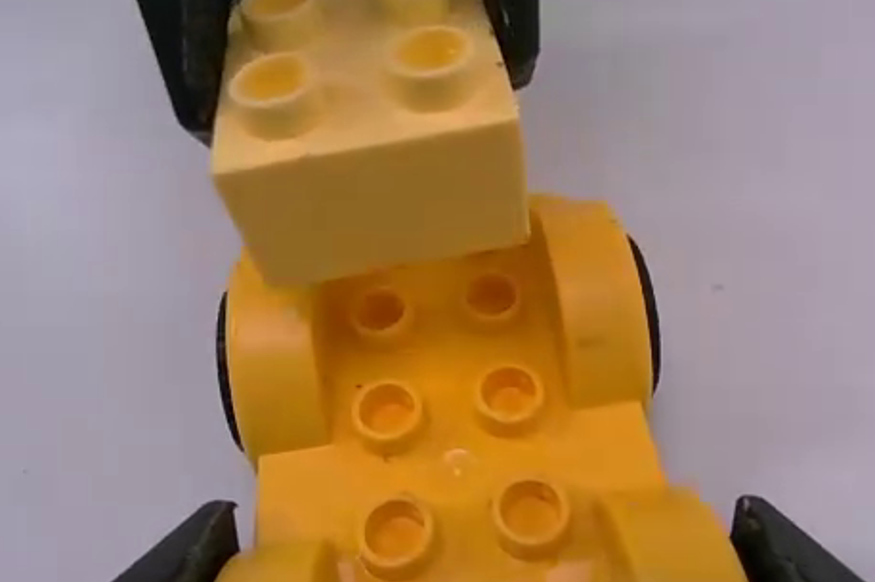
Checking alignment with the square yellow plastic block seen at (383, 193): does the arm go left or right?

Left!

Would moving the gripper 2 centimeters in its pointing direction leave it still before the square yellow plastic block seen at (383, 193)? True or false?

False.

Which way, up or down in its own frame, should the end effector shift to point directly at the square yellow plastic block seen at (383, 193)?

You'd move up.

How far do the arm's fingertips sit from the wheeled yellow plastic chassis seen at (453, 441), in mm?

14 millimeters in a straight line.

